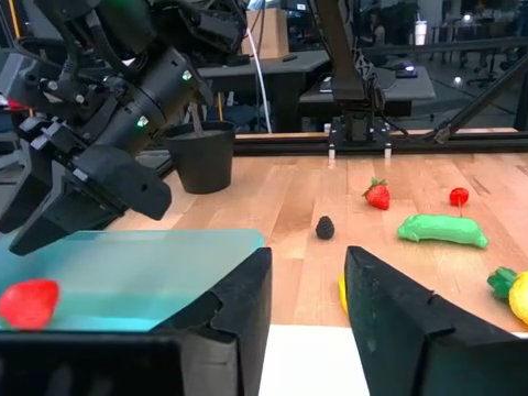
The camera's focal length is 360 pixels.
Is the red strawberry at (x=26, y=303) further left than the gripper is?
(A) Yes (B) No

(A)

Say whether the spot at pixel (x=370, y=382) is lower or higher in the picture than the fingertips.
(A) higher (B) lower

(B)

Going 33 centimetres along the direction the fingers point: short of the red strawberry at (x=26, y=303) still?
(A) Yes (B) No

(B)

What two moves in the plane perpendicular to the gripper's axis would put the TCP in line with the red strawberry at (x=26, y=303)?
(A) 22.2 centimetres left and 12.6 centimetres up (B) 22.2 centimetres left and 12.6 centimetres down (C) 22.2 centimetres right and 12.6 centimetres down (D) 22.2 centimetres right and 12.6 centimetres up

(B)

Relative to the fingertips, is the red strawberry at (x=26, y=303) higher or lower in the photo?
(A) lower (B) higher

(A)

